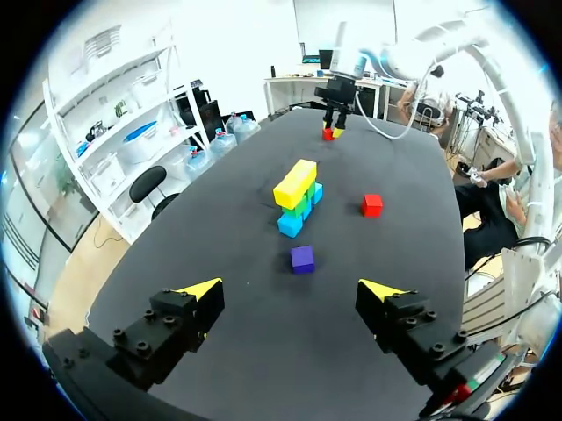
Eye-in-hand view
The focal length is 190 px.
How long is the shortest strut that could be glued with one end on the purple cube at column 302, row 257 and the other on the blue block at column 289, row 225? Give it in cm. 3.9
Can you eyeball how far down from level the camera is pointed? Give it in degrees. 46
